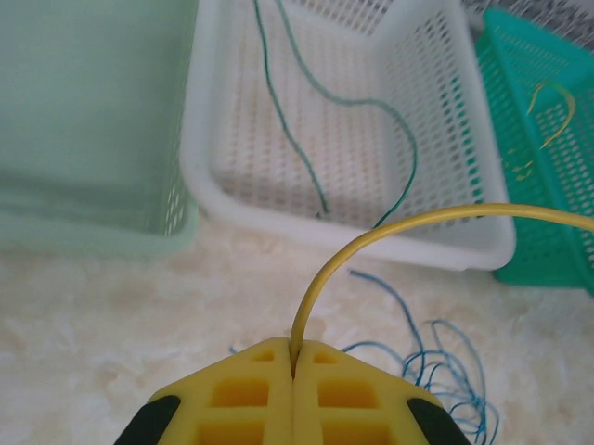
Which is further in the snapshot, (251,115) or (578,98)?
(578,98)

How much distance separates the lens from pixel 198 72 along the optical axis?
0.686 feet

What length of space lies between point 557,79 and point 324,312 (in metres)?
0.53

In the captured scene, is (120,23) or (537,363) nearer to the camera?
(120,23)

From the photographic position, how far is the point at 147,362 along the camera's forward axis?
0.795ft

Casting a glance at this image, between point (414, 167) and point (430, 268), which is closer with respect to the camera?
point (414, 167)

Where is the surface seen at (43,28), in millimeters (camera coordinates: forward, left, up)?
(285, 196, 156)

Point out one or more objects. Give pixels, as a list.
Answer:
- yellow cable [390,228]

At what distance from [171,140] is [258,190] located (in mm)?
83

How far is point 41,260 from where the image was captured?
0.772 ft

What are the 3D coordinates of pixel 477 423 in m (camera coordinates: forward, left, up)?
(0.344, -0.178, -0.188)

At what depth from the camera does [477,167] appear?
31.8 cm

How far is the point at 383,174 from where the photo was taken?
392 millimetres

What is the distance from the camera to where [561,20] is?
0.60 metres

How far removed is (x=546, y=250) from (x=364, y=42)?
0.31 meters

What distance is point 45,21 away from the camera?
288 mm

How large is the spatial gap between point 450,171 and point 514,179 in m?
0.10

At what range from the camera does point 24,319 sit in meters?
0.22
